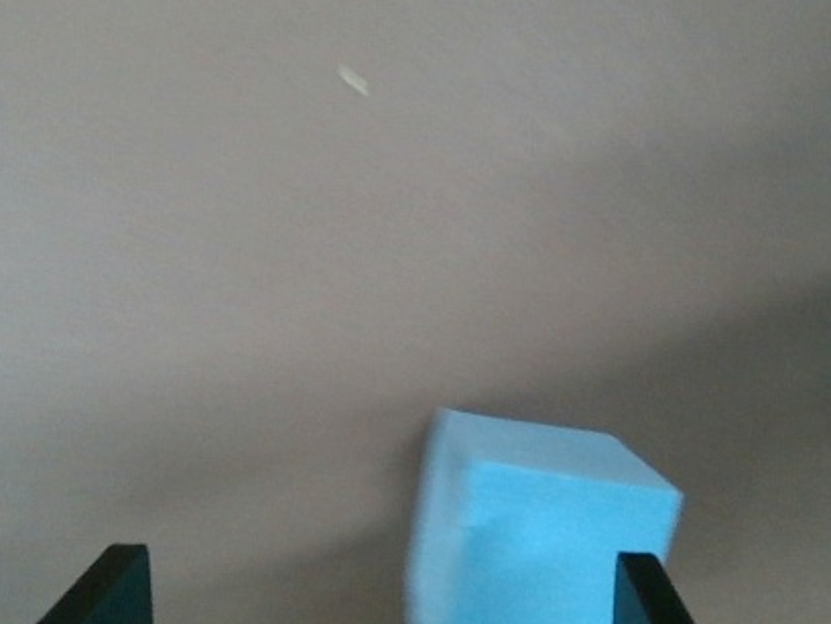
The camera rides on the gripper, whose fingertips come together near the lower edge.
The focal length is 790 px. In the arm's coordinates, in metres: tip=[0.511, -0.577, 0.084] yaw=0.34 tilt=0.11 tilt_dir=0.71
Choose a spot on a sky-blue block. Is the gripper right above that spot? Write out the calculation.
Sky-blue block: pixel (529, 505)
Spot straight below the gripper: (372, 480)
Gap right in the picture ≈ 0.038 m
Gap up in the picture ≈ 0.009 m (as if seen from straight overhead; perspective puts the point's pixel below the landing spot)
Picture right, in the arm's axes = (cos(yaw), sin(yaw)) = (cos(0.34), sin(0.34)) = (0.943, 0.333)
Picture up, in the arm's axes = (-sin(yaw), cos(yaw)) = (-0.333, 0.943)
Move = gap right * picture right + gap up * picture up = 0.038 * (0.943, 0.333) + 0.009 * (-0.333, 0.943) = (0.033, 0.021) m
New position = tip + move = (0.511, -0.577) + (0.033, 0.021) = (0.544, -0.556) m
Distance to move = sqrt(0.033^2 + 0.021^2) = 0.039 m
Lined up (within 0.02 m)? 0.039 >= 0.02, so no
